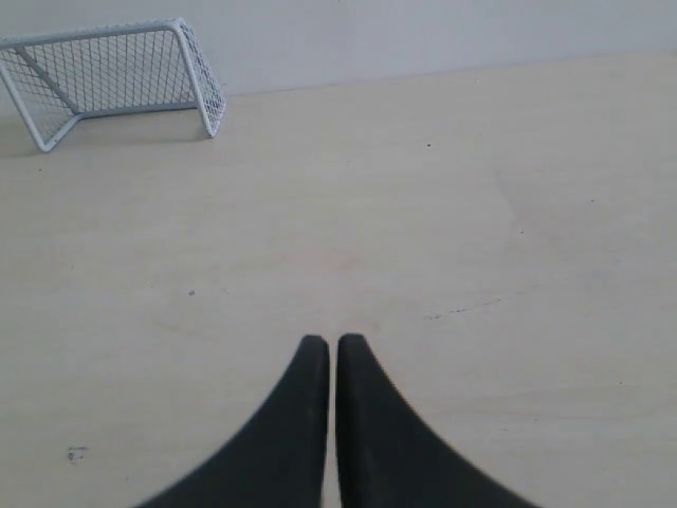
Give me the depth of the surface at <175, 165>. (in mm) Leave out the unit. 552
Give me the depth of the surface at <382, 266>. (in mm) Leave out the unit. 390
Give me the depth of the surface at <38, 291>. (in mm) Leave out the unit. 412
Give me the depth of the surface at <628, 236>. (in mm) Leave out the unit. 386
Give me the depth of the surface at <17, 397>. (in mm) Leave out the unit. 333
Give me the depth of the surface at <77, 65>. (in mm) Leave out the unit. 622
